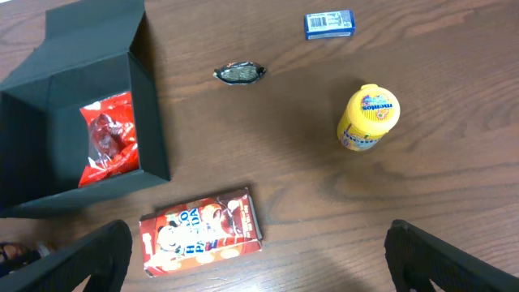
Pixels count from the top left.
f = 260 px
the yellow bottle end-to-end length ... 92 millimetres
estimated width of the yellow bottle ... 54 millimetres
the yellow bottle range from camera ... 290 millimetres
